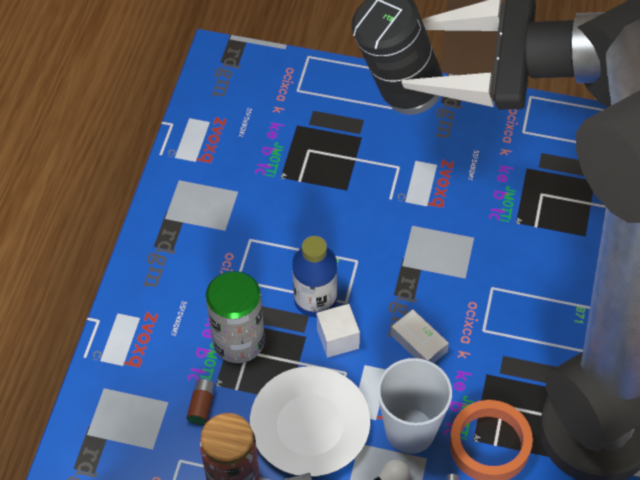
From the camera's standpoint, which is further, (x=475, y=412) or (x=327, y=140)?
(x=327, y=140)

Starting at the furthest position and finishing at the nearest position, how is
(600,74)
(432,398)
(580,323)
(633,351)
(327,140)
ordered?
1. (327,140)
2. (580,323)
3. (432,398)
4. (600,74)
5. (633,351)

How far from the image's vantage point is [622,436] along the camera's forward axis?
1.593 metres

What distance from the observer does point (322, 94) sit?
195.8cm

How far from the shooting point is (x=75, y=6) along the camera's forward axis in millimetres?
2991

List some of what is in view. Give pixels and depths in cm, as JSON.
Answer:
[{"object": "bottle", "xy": [314, 277], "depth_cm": 168.5}, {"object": "jar", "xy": [229, 449], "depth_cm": 153.6}]

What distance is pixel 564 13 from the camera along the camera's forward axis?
2.969 metres

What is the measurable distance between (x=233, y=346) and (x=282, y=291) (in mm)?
130

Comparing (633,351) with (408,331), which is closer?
(633,351)

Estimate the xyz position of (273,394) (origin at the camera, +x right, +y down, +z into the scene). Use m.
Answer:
(-0.057, 0.190, 1.688)

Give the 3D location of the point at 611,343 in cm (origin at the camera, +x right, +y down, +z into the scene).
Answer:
(30.4, 10.8, 143.4)

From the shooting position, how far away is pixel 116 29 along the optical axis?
295.4cm

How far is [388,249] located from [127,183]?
1.041 meters

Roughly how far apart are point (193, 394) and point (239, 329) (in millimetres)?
104

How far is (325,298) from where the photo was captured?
1727 millimetres

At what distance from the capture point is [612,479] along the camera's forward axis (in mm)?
1619

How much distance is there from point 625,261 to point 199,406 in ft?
1.924

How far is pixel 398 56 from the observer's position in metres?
1.570
